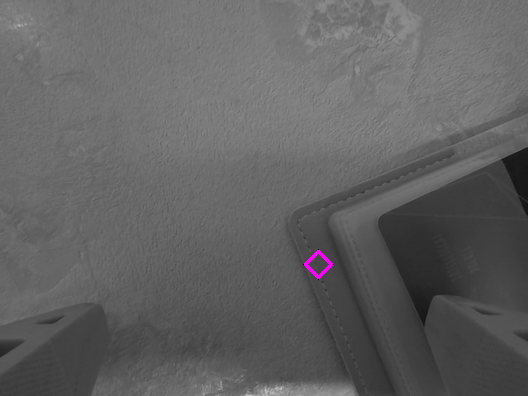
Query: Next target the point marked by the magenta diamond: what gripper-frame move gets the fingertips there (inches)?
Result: 0.7 inches right, 0.2 inches up, 0.6 inches forward
